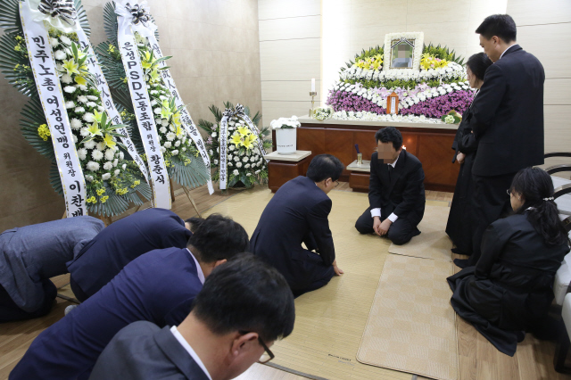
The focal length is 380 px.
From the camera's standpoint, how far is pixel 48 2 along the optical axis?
112 inches

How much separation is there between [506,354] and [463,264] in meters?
0.98

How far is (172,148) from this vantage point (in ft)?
12.7

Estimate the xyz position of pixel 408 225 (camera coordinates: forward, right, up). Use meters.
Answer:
(3.42, 1.11, -0.32)

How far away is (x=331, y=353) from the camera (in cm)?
213

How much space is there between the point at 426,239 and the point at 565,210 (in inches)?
42.8

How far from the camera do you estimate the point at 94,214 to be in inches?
139

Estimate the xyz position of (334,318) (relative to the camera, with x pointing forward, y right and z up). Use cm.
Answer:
(243, 31, -83)

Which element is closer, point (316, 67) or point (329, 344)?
point (329, 344)

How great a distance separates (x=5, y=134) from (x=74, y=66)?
815 millimetres

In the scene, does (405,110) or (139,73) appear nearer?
(139,73)

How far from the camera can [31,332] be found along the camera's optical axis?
239cm

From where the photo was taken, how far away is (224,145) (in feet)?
15.9

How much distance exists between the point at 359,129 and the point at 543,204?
313cm

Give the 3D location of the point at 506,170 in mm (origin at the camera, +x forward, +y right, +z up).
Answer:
(2812, 1651, 143)

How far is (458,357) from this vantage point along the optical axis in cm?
208

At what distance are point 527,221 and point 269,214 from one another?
1515 mm

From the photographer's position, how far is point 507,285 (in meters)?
2.20

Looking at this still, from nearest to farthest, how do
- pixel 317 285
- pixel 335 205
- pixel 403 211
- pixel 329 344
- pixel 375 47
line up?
pixel 329 344 < pixel 317 285 < pixel 403 211 < pixel 335 205 < pixel 375 47

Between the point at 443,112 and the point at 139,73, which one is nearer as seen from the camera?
the point at 139,73

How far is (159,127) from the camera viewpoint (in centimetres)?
378

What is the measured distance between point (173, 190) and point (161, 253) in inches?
133

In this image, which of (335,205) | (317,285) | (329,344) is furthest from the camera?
(335,205)
